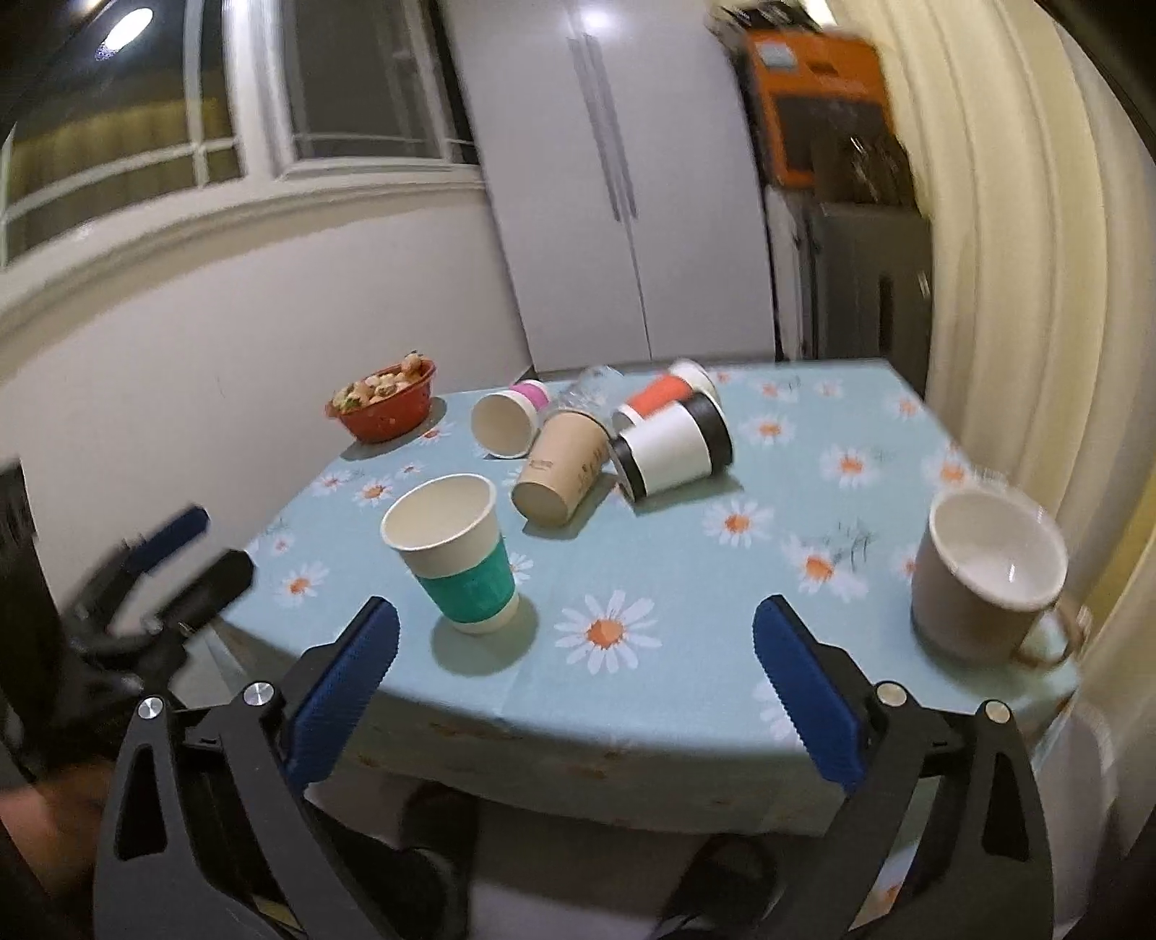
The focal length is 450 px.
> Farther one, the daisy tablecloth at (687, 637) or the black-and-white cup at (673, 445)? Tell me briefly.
The black-and-white cup is more distant.
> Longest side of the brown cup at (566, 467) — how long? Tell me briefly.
I make the brown cup at (566, 467) about 10.5 centimetres.
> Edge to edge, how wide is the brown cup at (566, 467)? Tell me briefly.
About 5.8 centimetres.
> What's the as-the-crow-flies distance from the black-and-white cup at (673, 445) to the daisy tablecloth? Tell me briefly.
About 15.3 centimetres apart.
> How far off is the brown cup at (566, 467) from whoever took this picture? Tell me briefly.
It's roughly 35.2 centimetres from the lens.
